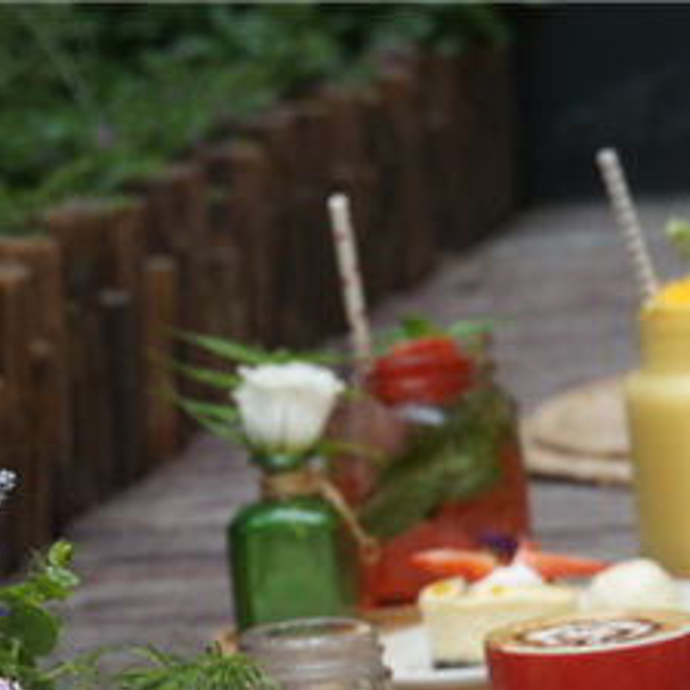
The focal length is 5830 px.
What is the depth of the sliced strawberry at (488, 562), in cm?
270.0
